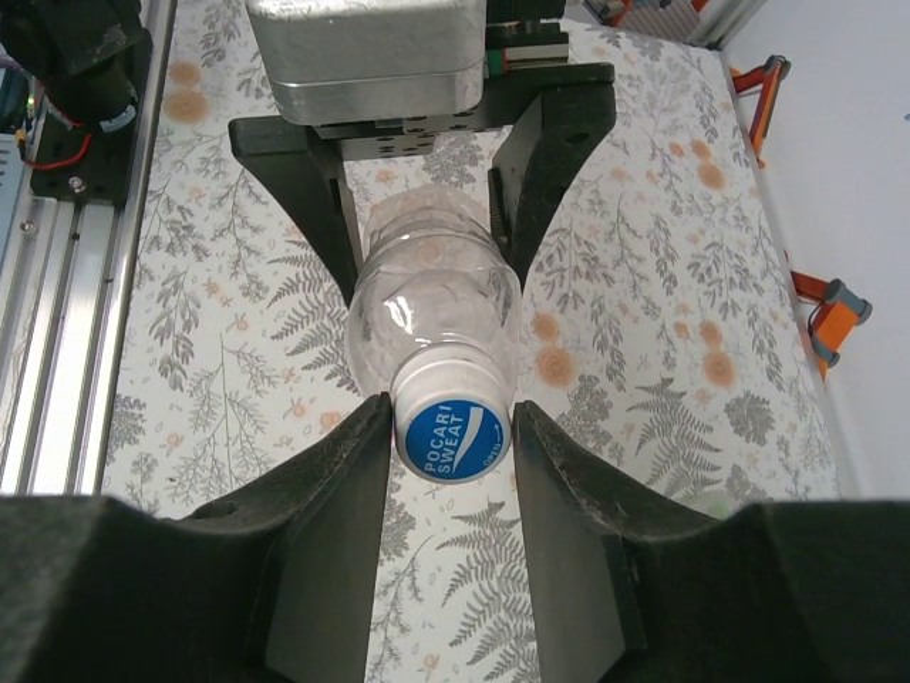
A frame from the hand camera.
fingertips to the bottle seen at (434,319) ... 27 millimetres
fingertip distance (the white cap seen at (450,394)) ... 18 millimetres
